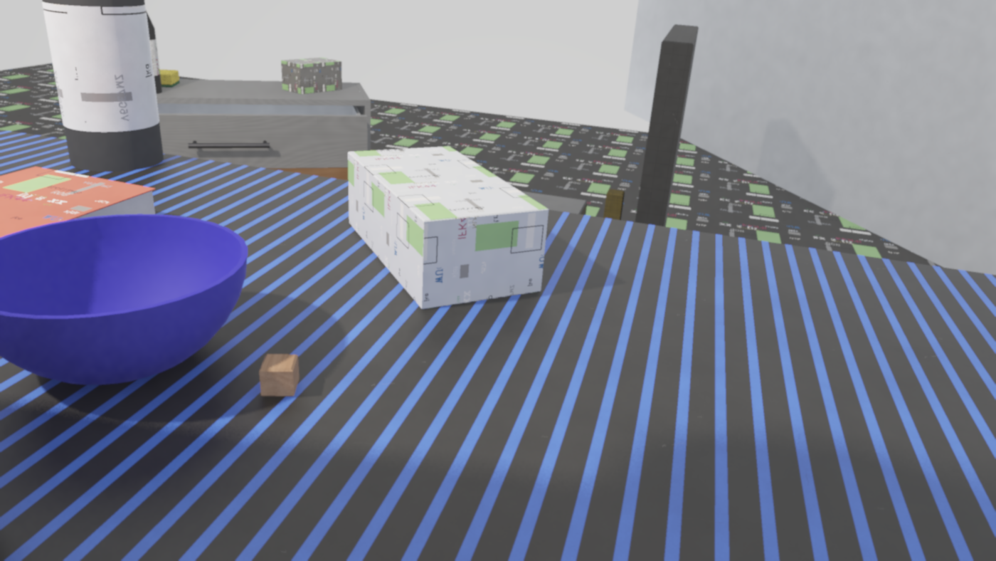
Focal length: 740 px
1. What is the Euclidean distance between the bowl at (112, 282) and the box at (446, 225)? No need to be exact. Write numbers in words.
Twenty-one centimetres.
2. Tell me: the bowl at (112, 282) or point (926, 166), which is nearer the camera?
The bowl at (112, 282).
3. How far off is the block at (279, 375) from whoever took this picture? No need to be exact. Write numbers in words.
Thirty-nine centimetres.
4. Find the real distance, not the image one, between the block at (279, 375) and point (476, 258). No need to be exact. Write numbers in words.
Seventeen centimetres.
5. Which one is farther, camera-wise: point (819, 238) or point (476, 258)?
Point (819, 238).
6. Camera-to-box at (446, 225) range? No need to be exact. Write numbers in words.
Forty-eight centimetres.
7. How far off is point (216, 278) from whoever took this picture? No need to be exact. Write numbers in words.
Forty-five centimetres.
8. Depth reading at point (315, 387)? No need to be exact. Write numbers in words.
Forty-one centimetres.
